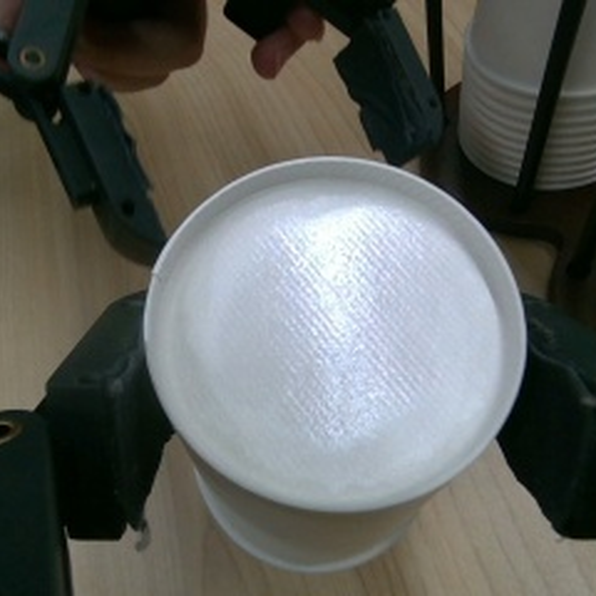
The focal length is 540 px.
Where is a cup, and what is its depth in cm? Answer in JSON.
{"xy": [334, 361], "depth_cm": 7.6}
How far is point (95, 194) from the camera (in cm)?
12.6
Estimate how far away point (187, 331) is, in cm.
7.8
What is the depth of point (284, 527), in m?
0.08
